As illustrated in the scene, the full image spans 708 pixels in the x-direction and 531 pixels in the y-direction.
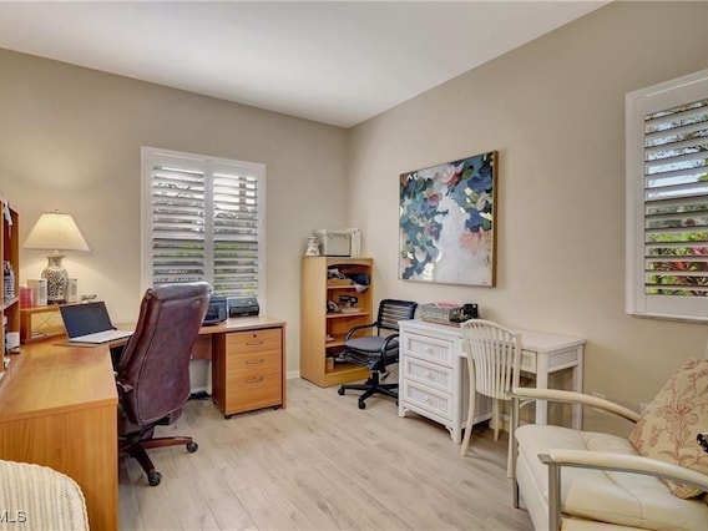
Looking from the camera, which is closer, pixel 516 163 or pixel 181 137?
pixel 516 163

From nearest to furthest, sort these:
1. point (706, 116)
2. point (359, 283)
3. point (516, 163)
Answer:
point (706, 116), point (516, 163), point (359, 283)

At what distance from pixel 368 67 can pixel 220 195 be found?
178 cm

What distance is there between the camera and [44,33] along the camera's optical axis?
2606mm

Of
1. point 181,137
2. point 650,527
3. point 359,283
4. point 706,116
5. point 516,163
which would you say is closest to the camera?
point 650,527

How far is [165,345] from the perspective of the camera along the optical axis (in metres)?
2.19

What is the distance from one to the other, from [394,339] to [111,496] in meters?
2.54

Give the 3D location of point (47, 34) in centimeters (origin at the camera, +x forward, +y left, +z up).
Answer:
(262, 210, 158)

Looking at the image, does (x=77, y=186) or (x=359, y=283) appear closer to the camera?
(x=77, y=186)

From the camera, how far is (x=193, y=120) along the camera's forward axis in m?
3.62

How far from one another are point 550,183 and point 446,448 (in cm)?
195

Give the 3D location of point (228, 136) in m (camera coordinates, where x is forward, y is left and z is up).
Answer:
(3.82, 1.23, 1.26)

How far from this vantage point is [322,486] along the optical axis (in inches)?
88.3

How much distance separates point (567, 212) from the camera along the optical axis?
2.68m

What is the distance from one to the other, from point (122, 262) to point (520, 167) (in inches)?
129

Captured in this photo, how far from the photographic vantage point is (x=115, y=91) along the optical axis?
3227mm

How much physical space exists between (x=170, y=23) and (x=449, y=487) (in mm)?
3330

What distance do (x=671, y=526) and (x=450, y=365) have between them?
5.14 ft

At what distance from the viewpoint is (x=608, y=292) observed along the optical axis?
2476 millimetres

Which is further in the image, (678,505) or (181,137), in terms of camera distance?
(181,137)

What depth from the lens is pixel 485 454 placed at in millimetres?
2662

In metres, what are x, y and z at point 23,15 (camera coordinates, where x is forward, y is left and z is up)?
(2.41, 2.10, 1.58)

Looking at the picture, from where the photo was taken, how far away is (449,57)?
3.06 meters
